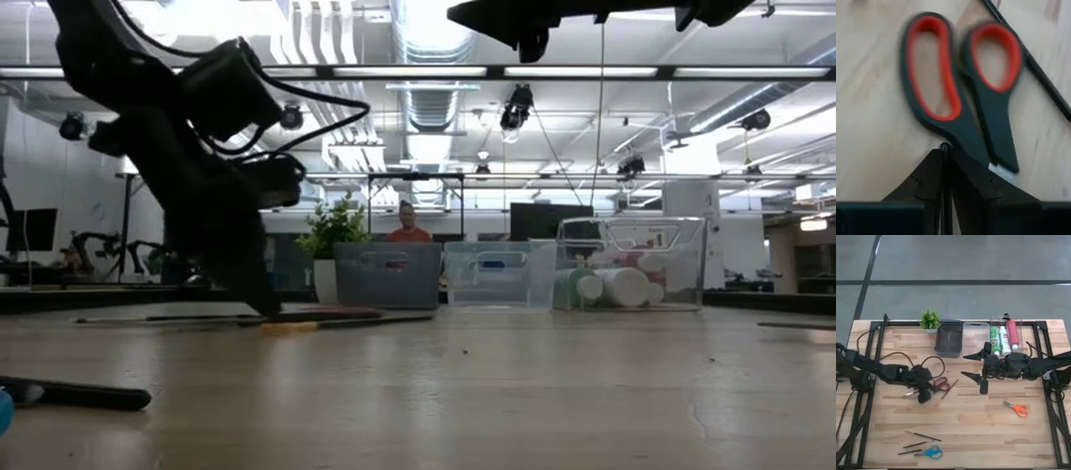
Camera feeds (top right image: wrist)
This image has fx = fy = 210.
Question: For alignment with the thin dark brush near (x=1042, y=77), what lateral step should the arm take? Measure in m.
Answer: 0.060m right.

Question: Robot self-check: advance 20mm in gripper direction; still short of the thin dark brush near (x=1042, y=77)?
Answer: Yep.

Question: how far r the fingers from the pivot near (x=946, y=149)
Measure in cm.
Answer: 0.5cm.

